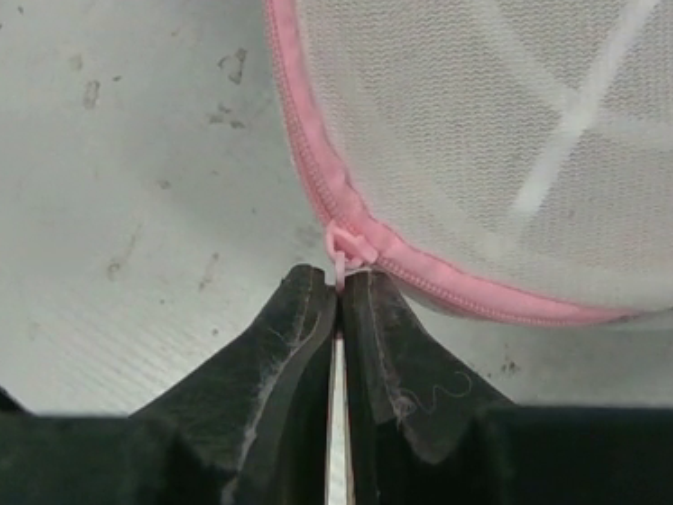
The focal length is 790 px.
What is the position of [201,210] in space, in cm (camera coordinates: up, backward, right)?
(1.6, -28.8, -4.9)

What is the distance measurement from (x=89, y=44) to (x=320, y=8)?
0.19 metres

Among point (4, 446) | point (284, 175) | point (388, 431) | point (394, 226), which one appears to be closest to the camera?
point (4, 446)

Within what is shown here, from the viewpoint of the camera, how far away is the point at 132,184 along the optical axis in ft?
0.97

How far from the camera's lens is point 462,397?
85 mm

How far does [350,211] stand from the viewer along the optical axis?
0.480 ft

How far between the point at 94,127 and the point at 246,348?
8.95 inches

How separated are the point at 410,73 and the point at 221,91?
0.518 ft

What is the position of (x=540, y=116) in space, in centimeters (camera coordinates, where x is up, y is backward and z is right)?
(2.6, -14.9, 3.9)

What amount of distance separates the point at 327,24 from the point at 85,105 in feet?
0.60

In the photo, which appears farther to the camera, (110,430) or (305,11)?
(305,11)

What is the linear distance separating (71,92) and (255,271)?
110 millimetres

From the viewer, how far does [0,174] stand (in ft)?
1.02

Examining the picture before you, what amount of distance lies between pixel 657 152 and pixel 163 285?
0.19 meters

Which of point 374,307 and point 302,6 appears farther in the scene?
point 302,6

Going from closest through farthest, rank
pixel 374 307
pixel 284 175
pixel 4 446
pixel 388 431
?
pixel 4 446 → pixel 388 431 → pixel 374 307 → pixel 284 175

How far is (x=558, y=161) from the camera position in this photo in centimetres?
15.1

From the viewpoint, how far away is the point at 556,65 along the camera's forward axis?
5.83 inches

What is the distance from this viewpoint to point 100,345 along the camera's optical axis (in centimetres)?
28.7

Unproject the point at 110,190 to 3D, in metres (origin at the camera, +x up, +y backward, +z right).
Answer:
(0.024, -0.298, -0.085)

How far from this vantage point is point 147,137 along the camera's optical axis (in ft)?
0.98

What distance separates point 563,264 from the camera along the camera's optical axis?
0.509 ft

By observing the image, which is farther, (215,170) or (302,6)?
(215,170)
